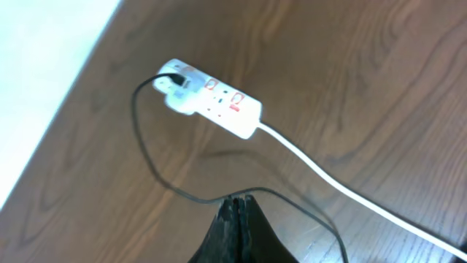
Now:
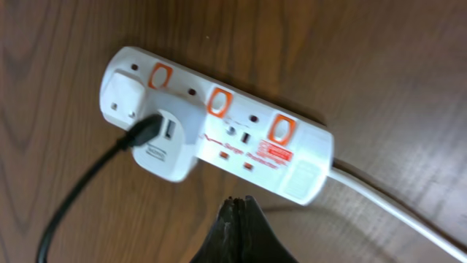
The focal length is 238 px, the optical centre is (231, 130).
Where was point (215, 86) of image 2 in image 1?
[210, 78]
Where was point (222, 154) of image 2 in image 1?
[208, 109]
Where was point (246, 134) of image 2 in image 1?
[221, 99]
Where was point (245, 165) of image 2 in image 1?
[218, 115]
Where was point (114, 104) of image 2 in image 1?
[162, 82]
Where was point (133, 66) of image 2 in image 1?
[176, 65]
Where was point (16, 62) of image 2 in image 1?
[115, 64]
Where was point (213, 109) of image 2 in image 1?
[207, 86]
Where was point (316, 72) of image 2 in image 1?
[258, 78]
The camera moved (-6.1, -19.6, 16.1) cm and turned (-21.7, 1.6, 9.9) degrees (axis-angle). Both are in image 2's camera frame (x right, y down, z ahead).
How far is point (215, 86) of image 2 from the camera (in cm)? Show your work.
Same point in image 1: (210, 78)
Lens distortion: small
Without the rotation = (210, 78) rotated by (21.7, -1.6, -9.9) degrees = (180, -24)
Parallax in y = -24 - 86 = -110 px
Pixels from centre = -24 - 130 = -154 px
Depth = (focal length × move down - pixels from centre × move ahead) / parallax = (238 × (-19.6) - (-154) × 16.1) / (-110) = (-4664.8 - (-2479.4)) / (-110) = -2185.4 / (-110) = 19.9 cm
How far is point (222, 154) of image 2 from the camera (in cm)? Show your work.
Same point in image 1: (208, 109)
Lens distortion: small
Without the rotation = (208, 109) rotated by (21.7, -1.6, -9.9) degrees = (186, 16)
Parallax in y = 16 - 154 = -138 px
Pixels from centre = 16 - 130 = -114 px
Depth = (focal length × move down - pixels from centre × move ahead) / parallax = (238 × (-19.6) - (-114) × 16.1) / (-138) = (-4664.8 - (-1835.4)) / (-138) = -2829.4 / (-138) = 20.5 cm
